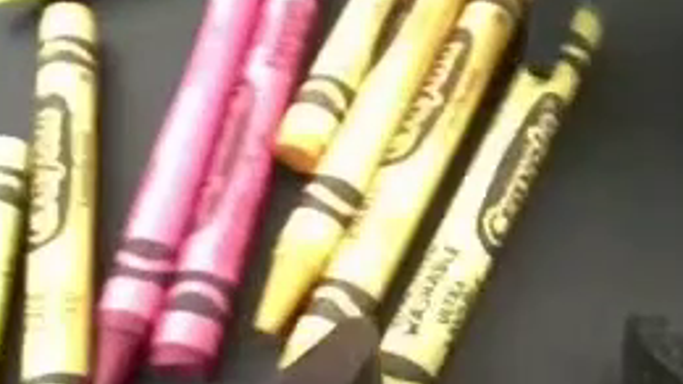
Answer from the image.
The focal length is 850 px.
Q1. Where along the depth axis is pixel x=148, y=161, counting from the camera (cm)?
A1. The camera is separated from pixel x=148, y=161 by 14.5 cm.

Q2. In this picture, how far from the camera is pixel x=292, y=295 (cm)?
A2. From the viewpoint of this photo, pixel x=292, y=295 is 12.2 cm away.

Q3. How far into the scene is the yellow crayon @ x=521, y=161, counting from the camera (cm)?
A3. Along the camera's viewing axis, the yellow crayon @ x=521, y=161 is 12.6 cm out.

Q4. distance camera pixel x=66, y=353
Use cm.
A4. Seen from the camera, pixel x=66, y=353 lies at a depth of 12.1 cm.

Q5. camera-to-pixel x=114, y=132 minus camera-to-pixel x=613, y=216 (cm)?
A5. Pixel x=114, y=132 sits deeper in the scene than pixel x=613, y=216, by 2.2 cm.

